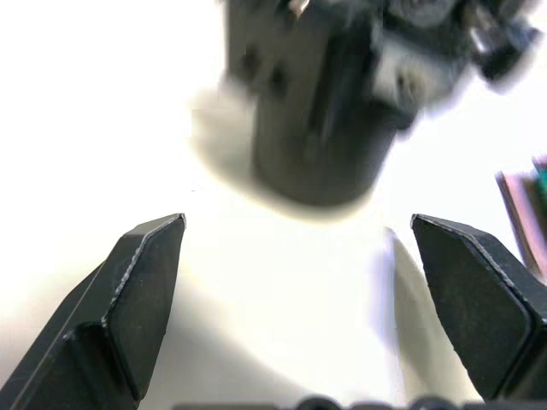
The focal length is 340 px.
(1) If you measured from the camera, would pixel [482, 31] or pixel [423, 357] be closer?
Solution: pixel [482, 31]
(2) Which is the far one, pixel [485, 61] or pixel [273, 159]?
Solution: pixel [273, 159]
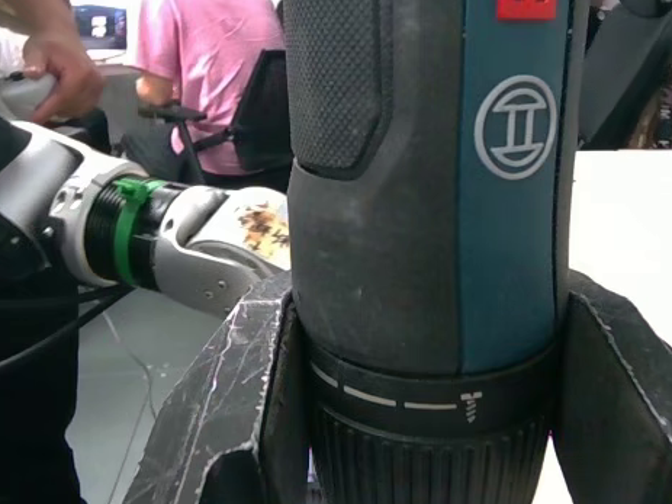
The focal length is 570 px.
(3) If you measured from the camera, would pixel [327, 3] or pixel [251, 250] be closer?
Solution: pixel [327, 3]
